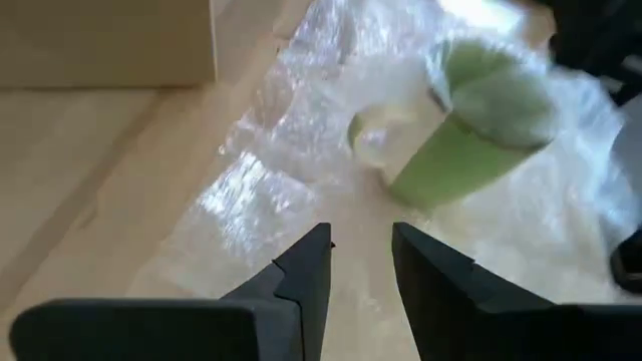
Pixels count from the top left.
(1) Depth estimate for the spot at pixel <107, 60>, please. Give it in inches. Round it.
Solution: That's 9 inches.
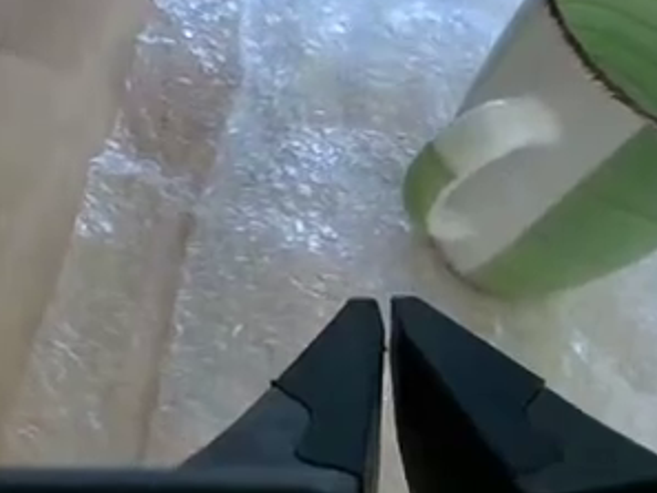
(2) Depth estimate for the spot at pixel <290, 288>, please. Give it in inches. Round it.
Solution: That's 9 inches.
